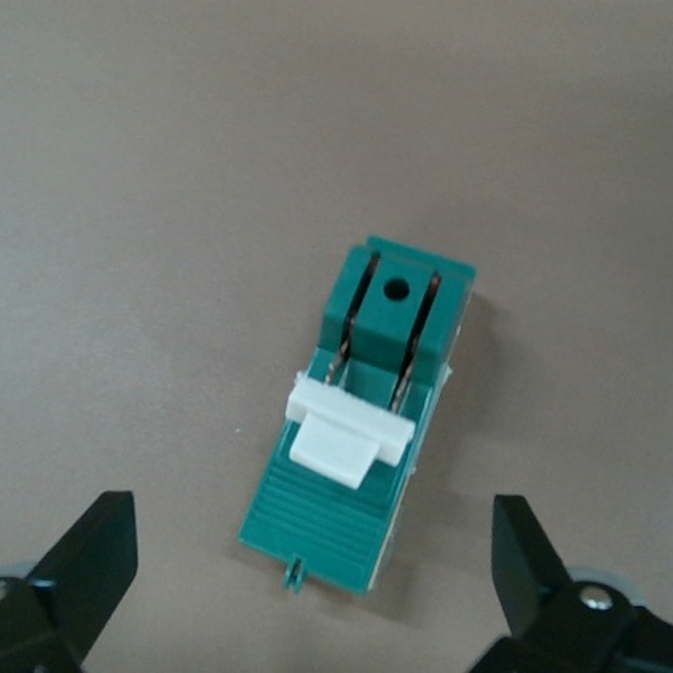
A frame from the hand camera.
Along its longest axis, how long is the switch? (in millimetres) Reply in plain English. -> The longest visible dimension of the switch is 117 millimeters.
